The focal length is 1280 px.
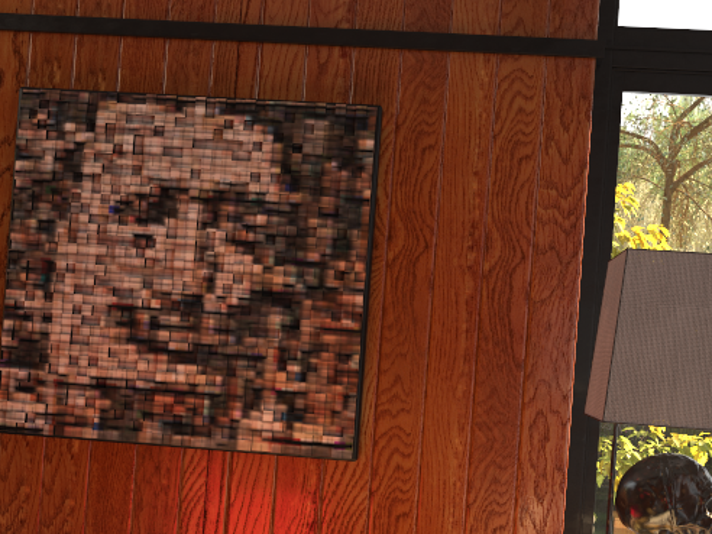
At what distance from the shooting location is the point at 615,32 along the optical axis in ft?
10.6

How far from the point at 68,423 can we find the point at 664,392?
66.2 inches

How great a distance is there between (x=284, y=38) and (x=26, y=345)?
997 millimetres

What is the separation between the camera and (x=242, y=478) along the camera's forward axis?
3.17 meters

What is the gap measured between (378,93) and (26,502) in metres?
1.36

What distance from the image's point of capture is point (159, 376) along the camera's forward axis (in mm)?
3138

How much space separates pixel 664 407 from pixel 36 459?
1.81 metres

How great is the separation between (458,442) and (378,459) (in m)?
0.20

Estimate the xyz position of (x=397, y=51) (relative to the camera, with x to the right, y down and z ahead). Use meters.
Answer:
(0.10, -0.53, 3.22)

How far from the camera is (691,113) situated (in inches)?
127

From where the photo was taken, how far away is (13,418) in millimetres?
3163

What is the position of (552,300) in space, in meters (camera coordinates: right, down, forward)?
(0.48, 0.08, 3.14)

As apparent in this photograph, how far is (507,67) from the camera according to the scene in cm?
319

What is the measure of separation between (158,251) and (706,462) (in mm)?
1451

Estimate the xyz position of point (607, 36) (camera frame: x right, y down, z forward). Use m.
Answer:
(0.62, -0.57, 3.24)

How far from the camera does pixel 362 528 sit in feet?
10.3

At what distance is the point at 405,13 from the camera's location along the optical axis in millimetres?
3220

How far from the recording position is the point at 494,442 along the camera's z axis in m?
3.13
